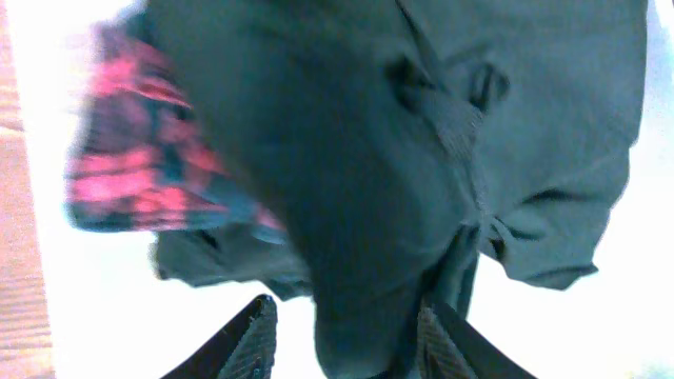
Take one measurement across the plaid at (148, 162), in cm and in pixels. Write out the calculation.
Physical size: about 7.6 cm
Edge pixels: (70, 214), (200, 129)
Size in pixels = sqrt((200 - 70)^2 + (214 - 129)^2) = 155 px
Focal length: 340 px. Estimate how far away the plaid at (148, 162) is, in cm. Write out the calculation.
Distance = focal length * physical size / size in pixels = 340 * 7.6 / 155 = 16.7 cm
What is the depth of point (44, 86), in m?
0.29
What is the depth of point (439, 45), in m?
0.19
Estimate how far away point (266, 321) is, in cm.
8.8
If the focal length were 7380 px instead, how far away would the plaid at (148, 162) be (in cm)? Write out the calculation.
Distance = focal length * physical size / size in pixels = 7380 * 7.6 / 155 = 361.9 cm
